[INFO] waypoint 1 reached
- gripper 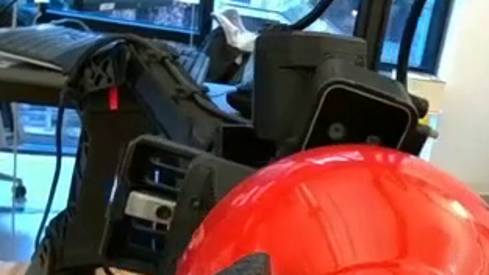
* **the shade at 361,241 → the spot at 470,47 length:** 246.2 cm
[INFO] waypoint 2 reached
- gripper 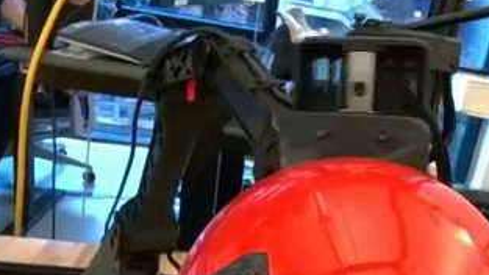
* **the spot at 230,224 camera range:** 12.6 cm
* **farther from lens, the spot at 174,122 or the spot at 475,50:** The spot at 475,50
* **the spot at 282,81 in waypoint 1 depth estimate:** 27.2 cm
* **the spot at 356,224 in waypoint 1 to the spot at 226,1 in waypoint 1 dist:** 276.1 cm
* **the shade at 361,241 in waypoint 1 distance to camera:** 10.9 cm
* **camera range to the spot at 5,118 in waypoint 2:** 218.0 cm
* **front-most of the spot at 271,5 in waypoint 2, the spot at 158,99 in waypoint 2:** The spot at 158,99 in waypoint 2
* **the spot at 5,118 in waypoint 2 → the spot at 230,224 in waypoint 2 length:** 225.0 cm
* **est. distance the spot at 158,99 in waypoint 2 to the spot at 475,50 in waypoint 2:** 228.2 cm
